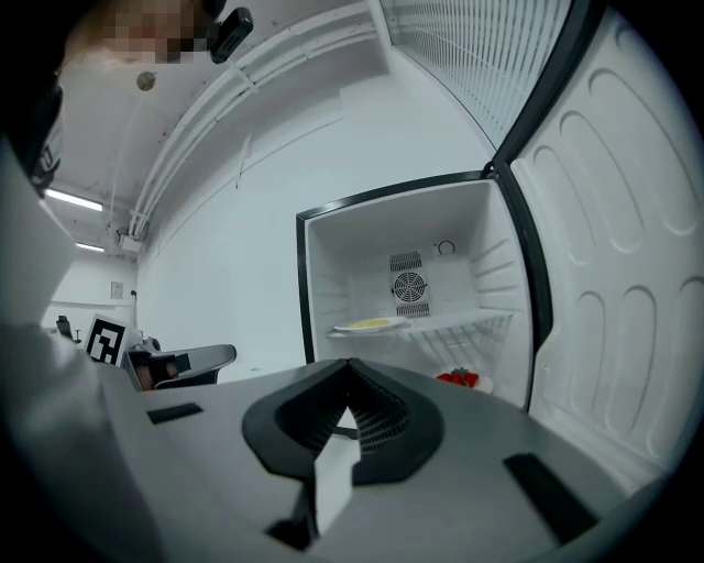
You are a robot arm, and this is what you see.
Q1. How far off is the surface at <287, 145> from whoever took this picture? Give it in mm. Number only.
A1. 931

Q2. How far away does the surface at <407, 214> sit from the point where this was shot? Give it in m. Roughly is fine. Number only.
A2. 0.32

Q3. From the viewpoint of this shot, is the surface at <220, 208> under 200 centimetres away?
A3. Yes

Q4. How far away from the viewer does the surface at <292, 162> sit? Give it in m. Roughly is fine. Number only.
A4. 0.88

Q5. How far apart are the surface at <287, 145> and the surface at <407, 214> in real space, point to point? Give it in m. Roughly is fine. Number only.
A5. 1.15

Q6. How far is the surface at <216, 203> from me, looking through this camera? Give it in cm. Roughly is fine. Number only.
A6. 118

